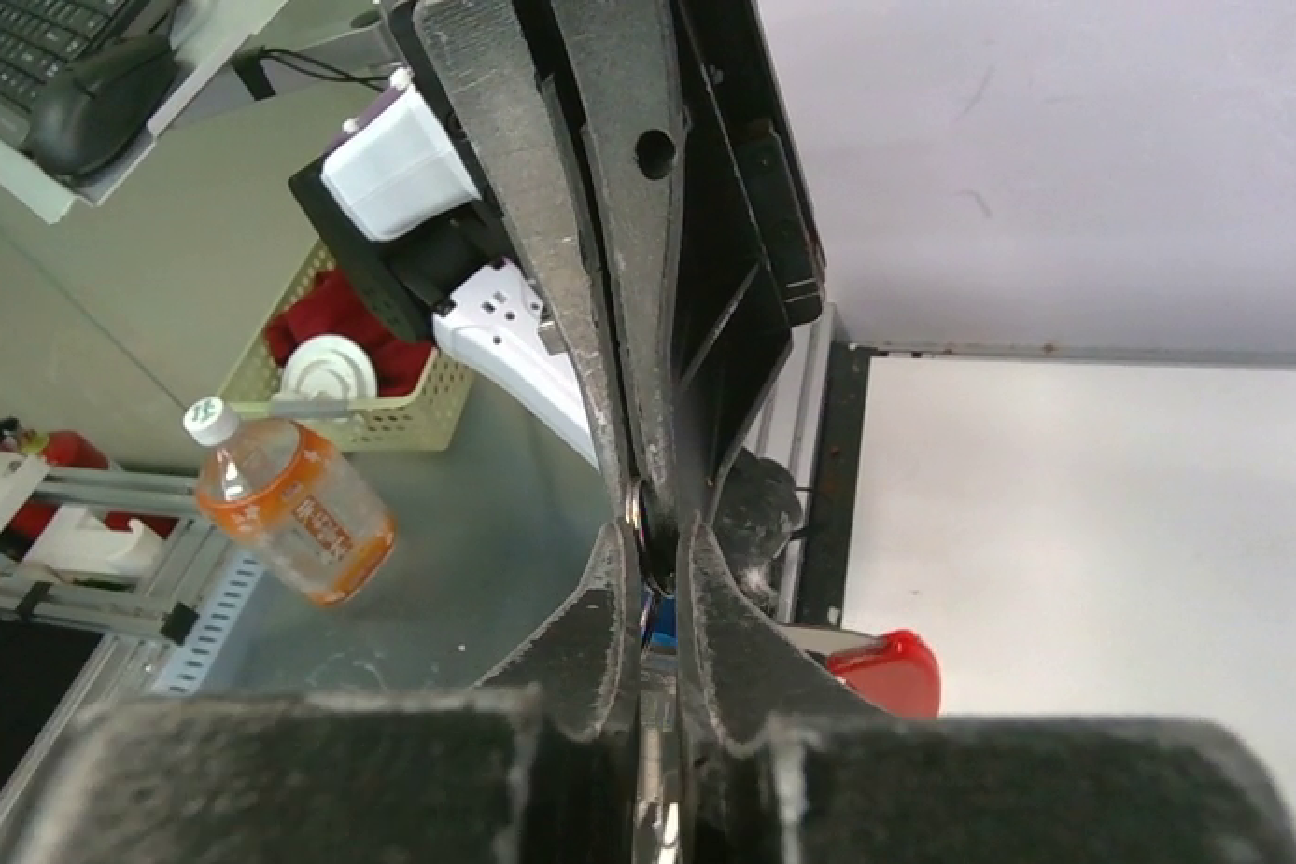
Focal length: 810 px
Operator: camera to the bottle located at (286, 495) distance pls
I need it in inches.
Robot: about 22.5 in
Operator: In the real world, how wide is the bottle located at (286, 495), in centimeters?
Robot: about 9.4 cm
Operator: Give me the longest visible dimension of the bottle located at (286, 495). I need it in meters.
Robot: about 0.189 m
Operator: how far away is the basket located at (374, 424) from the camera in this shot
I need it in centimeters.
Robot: about 72.5 cm
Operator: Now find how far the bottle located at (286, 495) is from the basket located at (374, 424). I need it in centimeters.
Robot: about 16.4 cm
